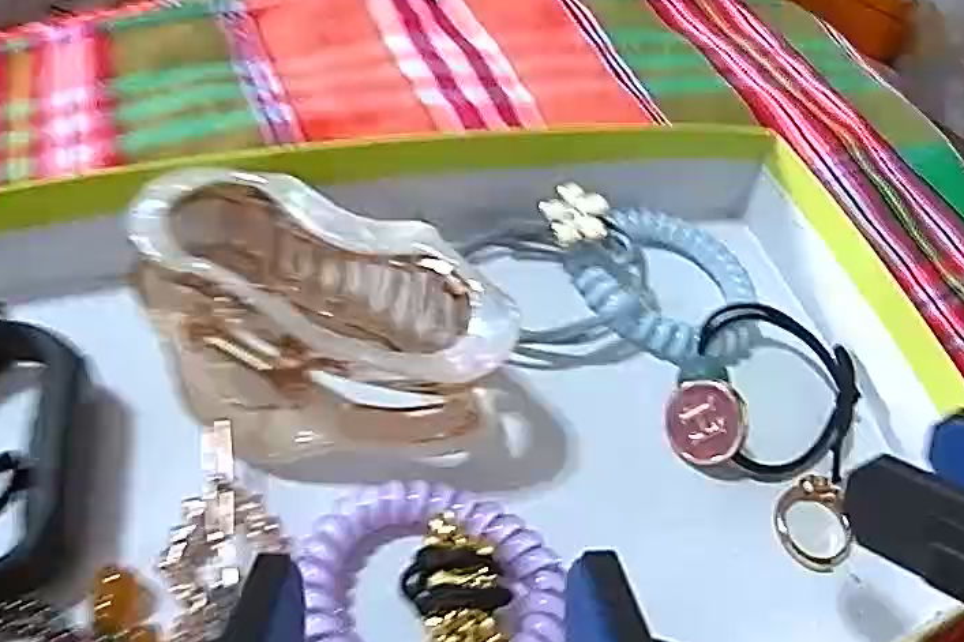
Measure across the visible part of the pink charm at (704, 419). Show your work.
Real span ≈ 2.1 cm
Opposite edges: (704, 379), (704, 466)
Apparent span = 466 - 379 = 87 px
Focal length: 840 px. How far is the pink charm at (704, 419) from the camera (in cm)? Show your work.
Distance = focal length * real span / apparent span = 840 * 2.1 / 87 = 20.3 cm
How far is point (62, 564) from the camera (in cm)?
14.9
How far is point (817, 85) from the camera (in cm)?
32.8
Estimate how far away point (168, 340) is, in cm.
17.8
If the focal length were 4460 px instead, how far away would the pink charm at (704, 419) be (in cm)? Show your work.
Distance = focal length * real span / apparent span = 4460 * 2.1 / 87 = 107.7 cm
